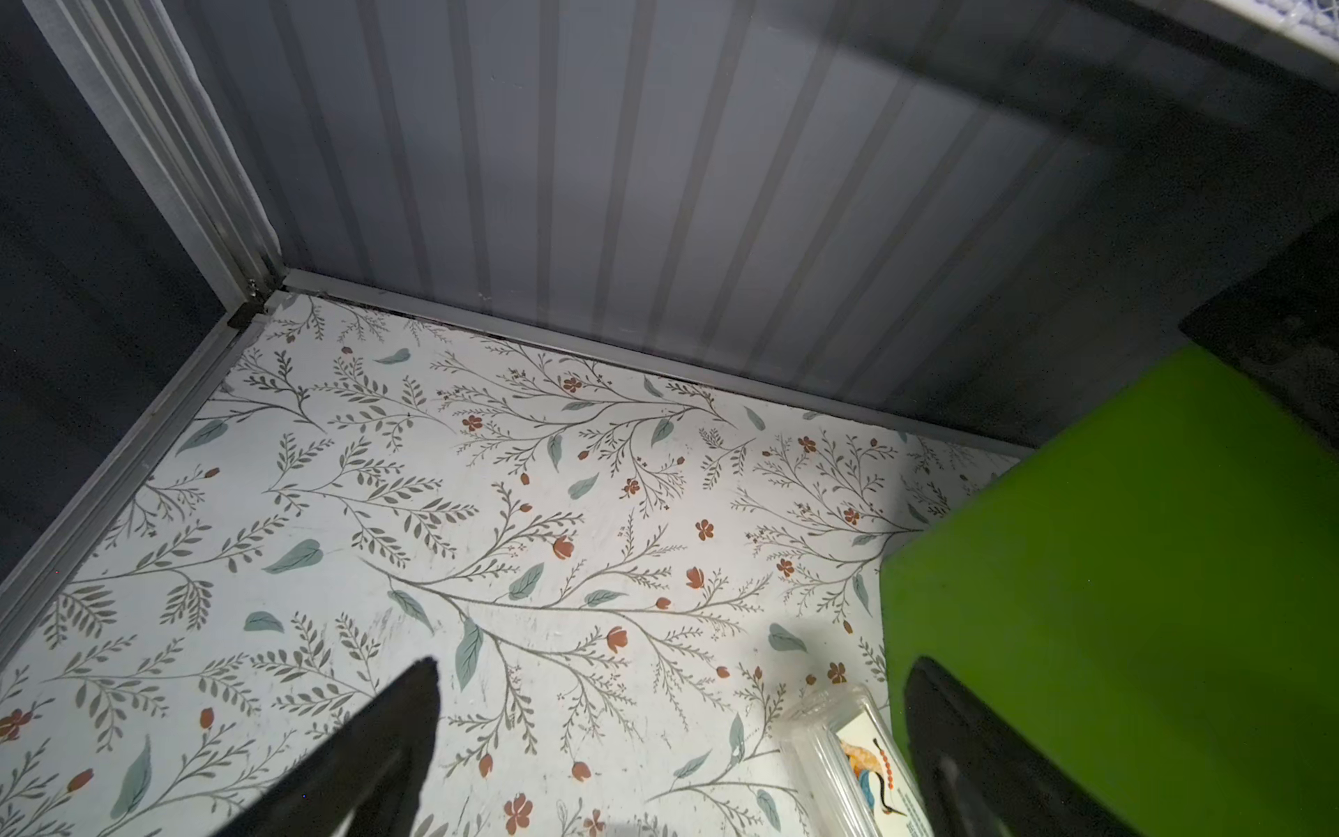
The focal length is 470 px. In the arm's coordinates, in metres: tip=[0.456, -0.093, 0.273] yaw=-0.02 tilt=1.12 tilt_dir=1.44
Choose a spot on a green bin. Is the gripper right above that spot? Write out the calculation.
Green bin: at (1123, 579)
Where the gripper would land: (572, 763)
Offset right in the picture: about 0.233 m
Offset up in the picture: about 0.058 m
Picture right, in the arm's axes = (cos(yaw), sin(yaw)) = (cos(-0.02), sin(-0.02)) = (1.000, -0.020)
Picture up, in the arm's axes = (-sin(yaw), cos(yaw)) = (0.020, 1.000)
Move = offset right * picture right + offset up * picture up = 0.233 * (1.000, -0.020) + 0.058 * (0.020, 1.000) = (0.234, 0.053) m
Target = tip + move = (0.456, -0.093) + (0.234, 0.053) = (0.690, -0.040) m
Length of the move = sqrt(0.234^2 + 0.053^2) = 0.240 m
Lined up (within 0.02 m)? 0.240 >= 0.02, so no
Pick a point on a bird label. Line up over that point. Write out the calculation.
Bird label: at (848, 754)
Where the gripper would land: (572, 763)
Offset right in the picture: about 0.157 m
Offset up in the picture: about 0.002 m
Picture right, in the arm's axes = (cos(yaw), sin(yaw)) = (cos(-0.02), sin(-0.02)) = (1.000, -0.020)
Picture up, in the arm's axes = (-sin(yaw), cos(yaw)) = (0.020, 1.000)
Move = offset right * picture right + offset up * picture up = 0.157 * (1.000, -0.020) + 0.002 * (0.020, 1.000) = (0.157, -0.001) m
Target = tip + move = (0.456, -0.093) + (0.157, -0.001) = (0.613, -0.094) m
Length of the move = sqrt(0.157^2 + (-0.001)^2) = 0.157 m
Already lined up (within 0.02 m)? 0.157 >= 0.02, so no
